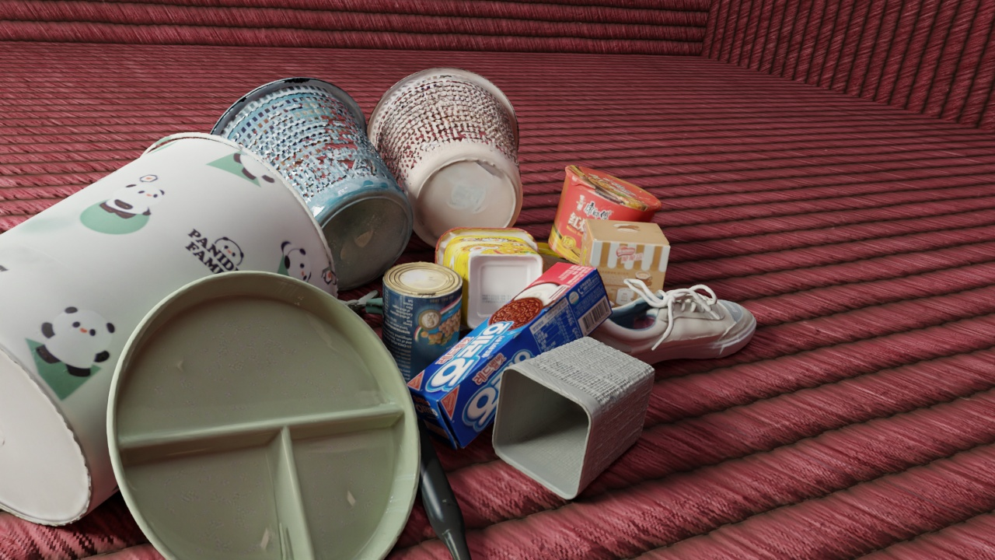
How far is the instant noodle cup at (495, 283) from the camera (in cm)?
75.1
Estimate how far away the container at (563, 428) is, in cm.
60.7
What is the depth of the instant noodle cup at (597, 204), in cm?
96.4
